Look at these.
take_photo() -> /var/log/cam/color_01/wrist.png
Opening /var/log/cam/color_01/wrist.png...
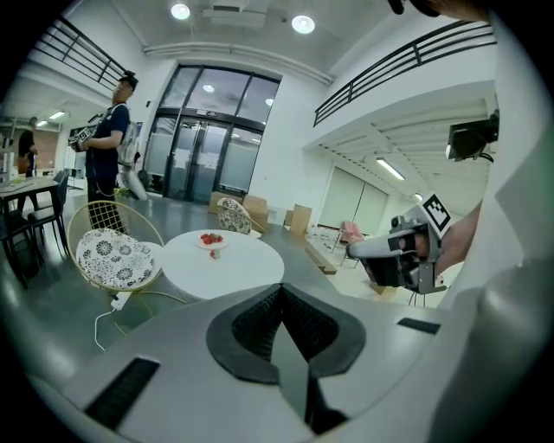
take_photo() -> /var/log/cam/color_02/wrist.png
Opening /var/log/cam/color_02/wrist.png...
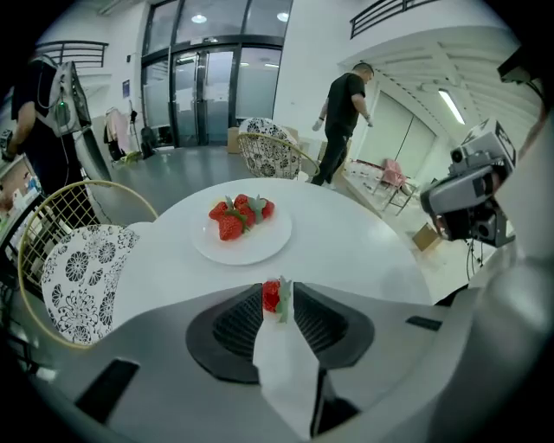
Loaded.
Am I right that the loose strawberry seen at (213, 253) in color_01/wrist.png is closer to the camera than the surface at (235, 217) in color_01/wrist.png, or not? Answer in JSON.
{"answer": true}
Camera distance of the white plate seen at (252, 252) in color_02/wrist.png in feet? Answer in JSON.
{"answer_ft": 0.5}
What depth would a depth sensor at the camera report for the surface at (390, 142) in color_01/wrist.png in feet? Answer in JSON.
{"answer_ft": 6.4}
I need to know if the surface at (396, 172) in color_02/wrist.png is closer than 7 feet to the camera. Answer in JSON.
{"answer": false}
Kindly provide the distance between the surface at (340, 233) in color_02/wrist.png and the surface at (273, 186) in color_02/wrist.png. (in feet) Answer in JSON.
{"answer_ft": 0.6}
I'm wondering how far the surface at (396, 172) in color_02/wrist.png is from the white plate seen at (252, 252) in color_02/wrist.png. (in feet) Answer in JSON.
{"answer_ft": 16.7}
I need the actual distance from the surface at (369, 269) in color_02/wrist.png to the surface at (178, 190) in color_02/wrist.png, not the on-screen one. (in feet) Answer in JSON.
{"answer_ft": 7.0}
